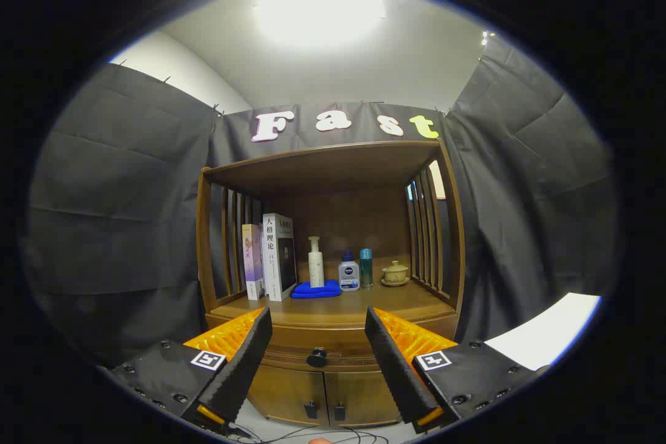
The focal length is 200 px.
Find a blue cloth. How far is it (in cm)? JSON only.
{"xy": [304, 291], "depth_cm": 52.1}
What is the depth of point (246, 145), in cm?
118.1
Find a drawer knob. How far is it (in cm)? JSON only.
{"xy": [315, 359], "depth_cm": 29.3}
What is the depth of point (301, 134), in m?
1.250
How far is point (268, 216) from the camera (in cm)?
52.0
